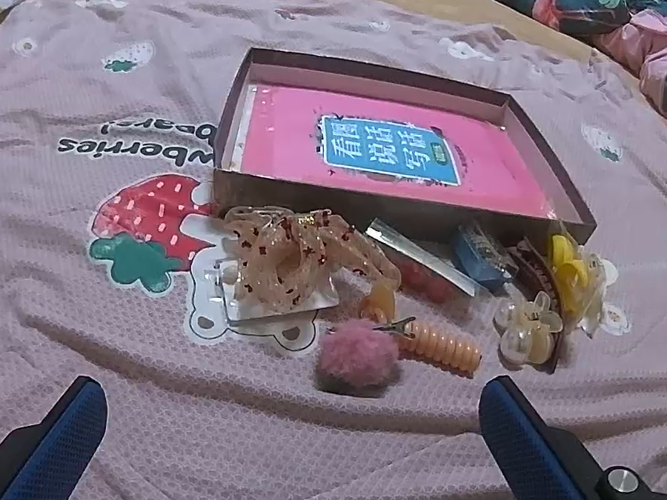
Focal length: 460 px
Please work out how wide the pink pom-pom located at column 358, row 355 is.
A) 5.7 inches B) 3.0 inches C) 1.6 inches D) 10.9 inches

C

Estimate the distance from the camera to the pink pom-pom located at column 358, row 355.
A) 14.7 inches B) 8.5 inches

B

